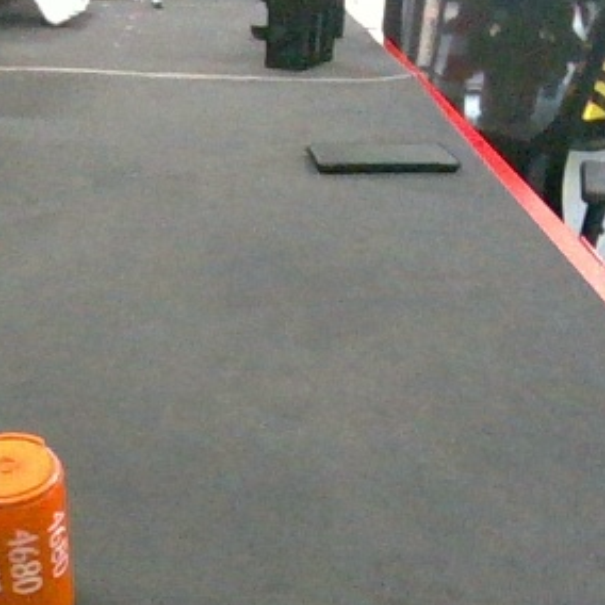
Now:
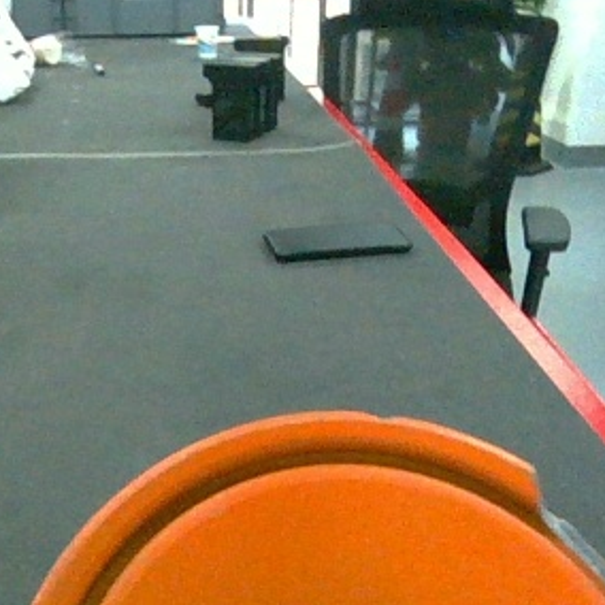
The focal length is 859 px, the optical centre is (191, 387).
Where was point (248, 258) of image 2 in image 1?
[289, 168]
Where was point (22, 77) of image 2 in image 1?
[77, 2]
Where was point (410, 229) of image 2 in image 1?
[460, 151]
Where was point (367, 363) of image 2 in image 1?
[402, 264]
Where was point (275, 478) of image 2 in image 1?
moved
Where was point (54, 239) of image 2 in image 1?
[93, 141]
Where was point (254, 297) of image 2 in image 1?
[291, 201]
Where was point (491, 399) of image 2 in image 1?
[529, 303]
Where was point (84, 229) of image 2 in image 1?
[124, 134]
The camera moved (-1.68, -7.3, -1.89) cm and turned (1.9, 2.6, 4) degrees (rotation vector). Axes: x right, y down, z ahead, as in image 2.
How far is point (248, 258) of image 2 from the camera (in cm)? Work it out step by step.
In image 1: (289, 168)
Lens distortion: small
Corrected for the turn = (289, 168) rotated by (-1.9, -2.6, -4) degrees = (235, 194)
Shift in y = 194 - 258 = -64 px
Pixels from centre = 194 - 387 = -193 px
Depth = (focal length * move down - pixels from centre * move ahead) / shift = (859 * (-7.3) - (-193) * (-1.89)) / (-64) = (-6270.7 - 364.77) / (-64) = -6635.47 / (-64) = 103.7 cm
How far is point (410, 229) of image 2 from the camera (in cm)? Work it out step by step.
In image 1: (460, 151)
Lens distortion: small
Corrected for the turn = (460, 151) rotated by (-1.9, -2.6, -4) degrees = (400, 168)
Shift in y = 168 - 229 = -61 px
Pixels from centre = 168 - 387 = -219 px
Depth = (focal length * move down - pixels from centre * move ahead) / shift = (859 * (-7.3) - (-219) * (-1.89)) / (-61) = (-6270.7 - 413.91) / (-61) = -6684.61 / (-61) = 109.6 cm
